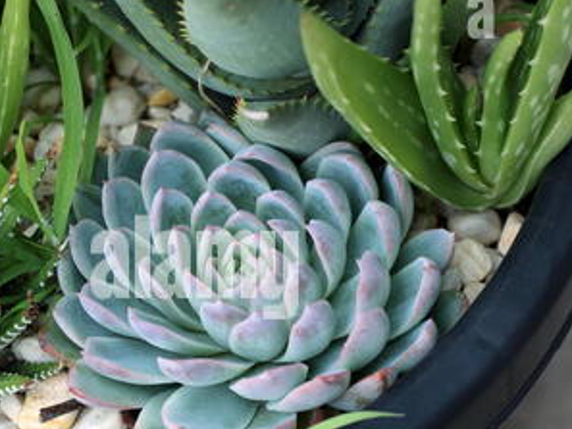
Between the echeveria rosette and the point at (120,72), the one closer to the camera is the echeveria rosette.
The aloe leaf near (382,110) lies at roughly 23.7 in from the camera.
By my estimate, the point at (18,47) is 26.3 in from the camera.
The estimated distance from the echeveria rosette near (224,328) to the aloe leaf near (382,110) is 3.2 in.
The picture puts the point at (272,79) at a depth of 25.0 in.
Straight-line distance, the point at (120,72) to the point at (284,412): 7.1 in.
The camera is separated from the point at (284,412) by 24.2 in.
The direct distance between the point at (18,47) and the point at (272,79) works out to 3.6 in.
